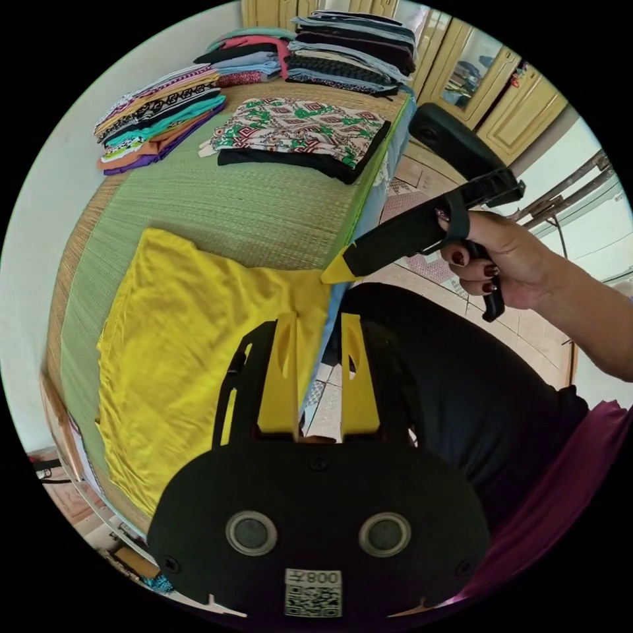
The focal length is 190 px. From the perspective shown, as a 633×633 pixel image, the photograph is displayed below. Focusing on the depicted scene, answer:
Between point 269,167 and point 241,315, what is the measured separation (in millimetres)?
374

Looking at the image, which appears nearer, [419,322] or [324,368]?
[419,322]

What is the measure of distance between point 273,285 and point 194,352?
190 mm

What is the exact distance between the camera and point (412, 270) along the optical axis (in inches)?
45.66

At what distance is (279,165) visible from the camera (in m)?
0.351

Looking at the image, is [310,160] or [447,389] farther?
[310,160]

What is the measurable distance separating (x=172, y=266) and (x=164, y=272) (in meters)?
0.026

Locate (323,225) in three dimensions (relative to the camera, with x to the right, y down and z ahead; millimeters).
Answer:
(10, -189, 333)

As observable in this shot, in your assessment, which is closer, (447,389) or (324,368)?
(447,389)

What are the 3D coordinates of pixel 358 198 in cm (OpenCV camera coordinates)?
(8.6, -26.5, 34.0)

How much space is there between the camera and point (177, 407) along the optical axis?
0.292 m

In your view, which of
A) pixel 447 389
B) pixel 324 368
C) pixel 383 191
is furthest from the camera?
pixel 324 368

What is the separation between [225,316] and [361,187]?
387 millimetres

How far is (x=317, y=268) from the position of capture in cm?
32.2

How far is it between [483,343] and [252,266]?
425mm

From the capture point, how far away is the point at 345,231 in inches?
13.07

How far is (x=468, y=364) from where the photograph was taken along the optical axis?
0.226m

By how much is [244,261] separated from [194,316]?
0.457 ft

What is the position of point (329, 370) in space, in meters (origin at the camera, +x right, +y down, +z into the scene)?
(0.063, 0.264, 1.028)

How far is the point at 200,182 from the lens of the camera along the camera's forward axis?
1.151 feet

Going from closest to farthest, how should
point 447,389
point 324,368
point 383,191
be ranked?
point 447,389, point 383,191, point 324,368

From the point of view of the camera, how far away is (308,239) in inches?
12.99

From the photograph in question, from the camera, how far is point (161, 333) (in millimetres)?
296
